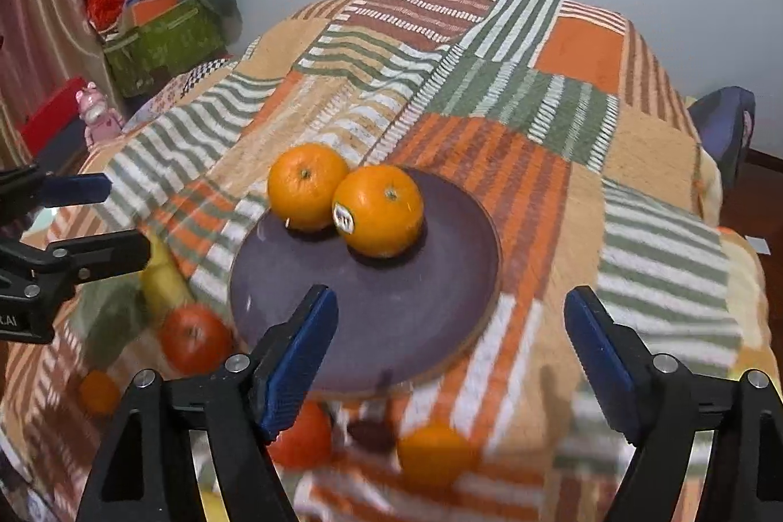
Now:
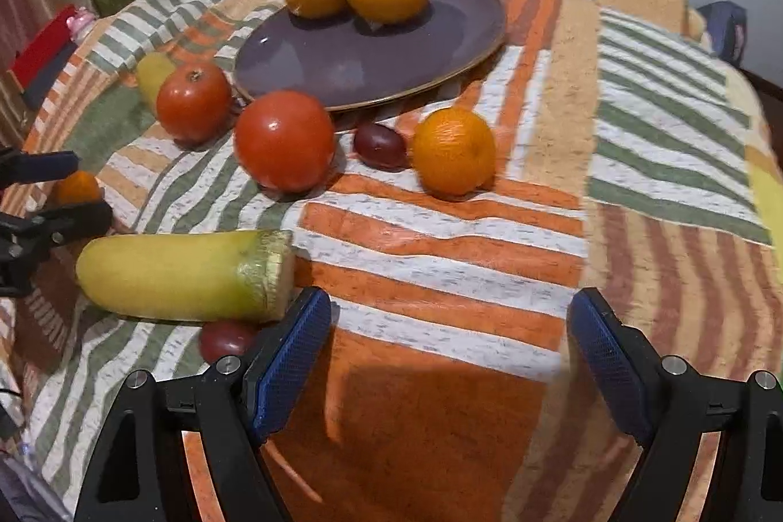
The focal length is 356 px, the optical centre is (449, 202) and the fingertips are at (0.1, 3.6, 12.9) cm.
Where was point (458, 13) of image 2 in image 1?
[452, 253]
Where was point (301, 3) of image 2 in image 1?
[290, 217]
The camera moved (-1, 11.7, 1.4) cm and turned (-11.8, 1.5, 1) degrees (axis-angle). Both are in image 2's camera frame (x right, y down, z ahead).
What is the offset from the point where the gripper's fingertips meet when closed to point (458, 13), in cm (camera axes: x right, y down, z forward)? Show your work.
Same point in image 1: (452, 253)
Lens distortion: too large to triangulate
Depth ≈ 23.4 cm
Right of the camera ≈ 0.7 cm
Down from the camera ≈ -13.8 cm
Offset = (right, down, depth) - fingertips = (0.7, -13.8, 23.4) - (0.1, 3.6, 12.9) = (0.6, -17.4, 10.5) cm
Is that point where the fingertips would close? no
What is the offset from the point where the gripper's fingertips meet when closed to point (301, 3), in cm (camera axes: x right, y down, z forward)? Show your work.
Same point in image 1: (290, 217)
Lens distortion: too large to triangulate
Depth ≈ 22.4 cm
Right of the camera ≈ -11.3 cm
Down from the camera ≈ -15.2 cm
Offset = (right, down, depth) - fingertips = (-11.3, -15.2, 22.4) - (0.1, 3.6, 12.9) = (-11.4, -18.8, 9.5) cm
Is that point where the fingertips would close? no
